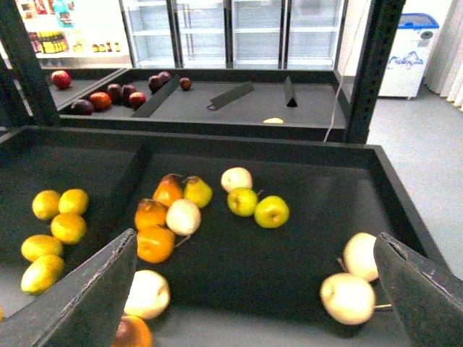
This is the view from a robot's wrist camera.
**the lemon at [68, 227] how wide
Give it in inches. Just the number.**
2.9

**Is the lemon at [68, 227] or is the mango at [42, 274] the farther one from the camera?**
lemon

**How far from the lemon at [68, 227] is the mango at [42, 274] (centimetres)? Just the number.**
12.1

